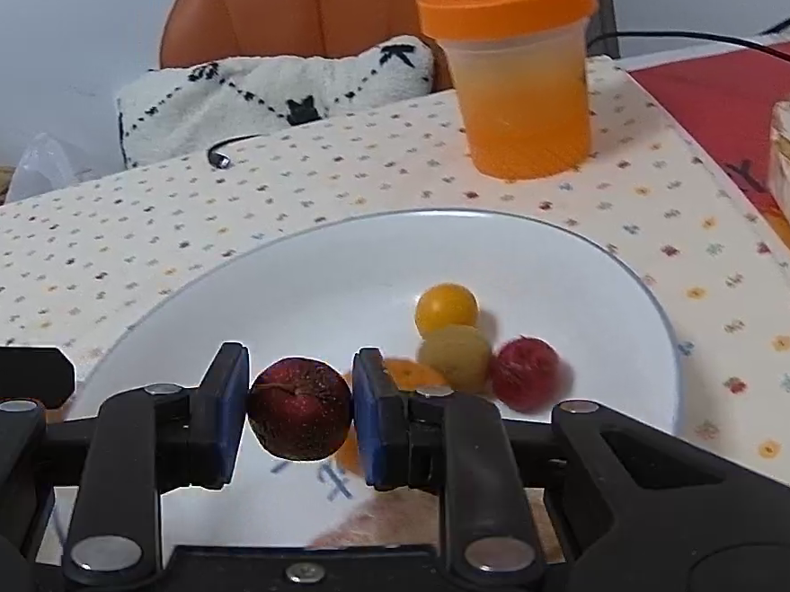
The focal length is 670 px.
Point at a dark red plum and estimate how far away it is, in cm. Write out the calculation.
Pixel: (300, 408)
Opposite edges: (299, 357), (299, 461)
Size in the image = 461 − 357 = 104 px
Actual size ≈ 2.0 cm
Depth = focal length × actual size ÷ size in the image = 670 × 2.0 ÷ 104 = 12.9 cm
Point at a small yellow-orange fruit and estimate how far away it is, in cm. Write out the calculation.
Pixel: (446, 308)
Opposite edges: (414, 316), (476, 301)
Size in the image = √((476 − 414)² + (316 − 301)²) = 64 px
Actual size ≈ 2.4 cm
Depth = focal length × actual size ÷ size in the image = 670 × 2.4 ÷ 64 = 25.1 cm
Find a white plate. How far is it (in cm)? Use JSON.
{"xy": [195, 308], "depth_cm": 28.1}
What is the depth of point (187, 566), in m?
0.06
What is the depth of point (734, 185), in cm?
28.7
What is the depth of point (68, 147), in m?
1.72
